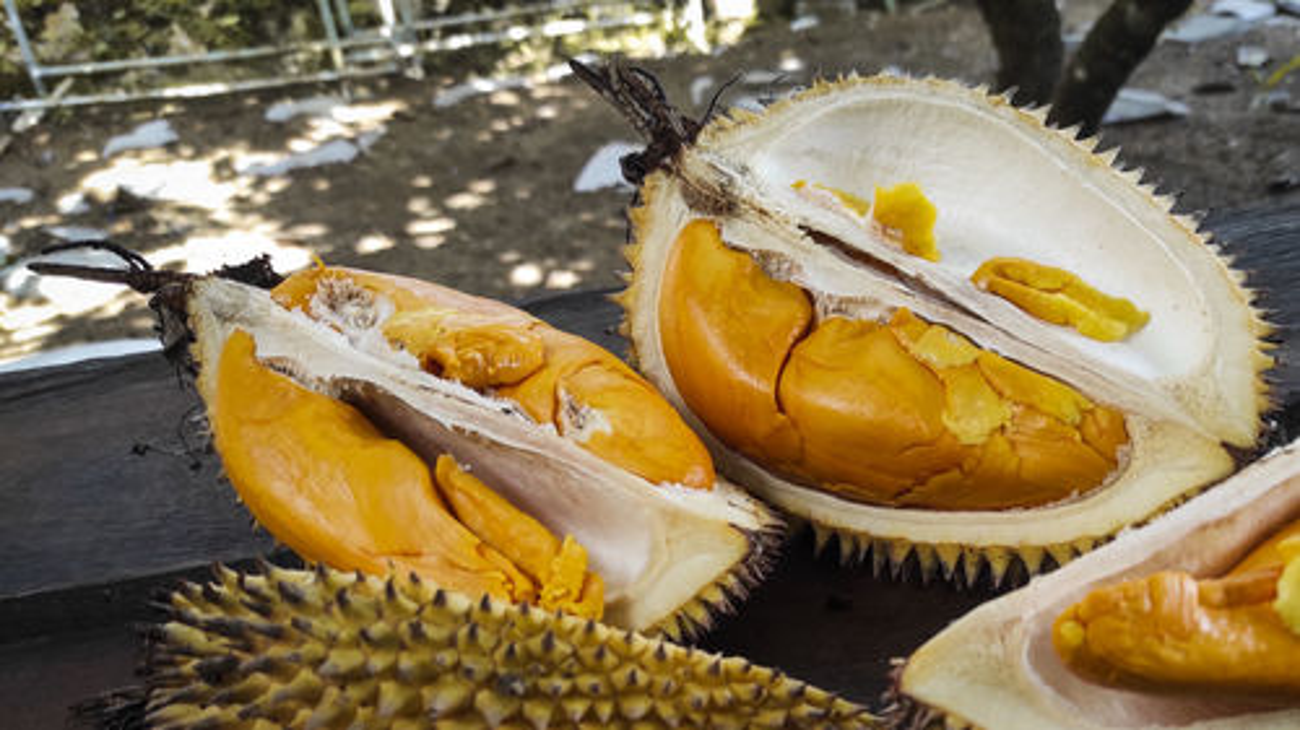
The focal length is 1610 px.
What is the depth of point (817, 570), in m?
0.392
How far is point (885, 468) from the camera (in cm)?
36.6
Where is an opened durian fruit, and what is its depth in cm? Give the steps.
Location: (458, 445)
Endpoints: (42, 268), (760, 570)
Size in pixels = √((760 − 42)² + (570 − 268)²) = 779 px
Actual size ≈ 17.2 cm
Depth = focal length × actual size ÷ size in pixels = 1610 × 17.2 ÷ 779 = 35.5 cm
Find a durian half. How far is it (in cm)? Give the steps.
Location: (885, 284)
Endpoints: (625, 170), (1259, 419)
Size in pixels = √((1259 − 625)² + (419 − 170)²) = 681 px
Actual size ≈ 16.5 cm
Depth = focal length × actual size ÷ size in pixels = 1610 × 16.5 ÷ 681 = 39.0 cm
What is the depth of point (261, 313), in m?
0.369
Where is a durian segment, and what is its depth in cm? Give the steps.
Location: (438, 666)
Endpoints: (157, 640), (874, 723)
Size in pixels = √((874 − 157)² + (723 − 640)²) = 722 px
Actual size ≈ 13.9 cm
Depth = focal length × actual size ÷ size in pixels = 1610 × 13.9 ÷ 722 = 31.0 cm
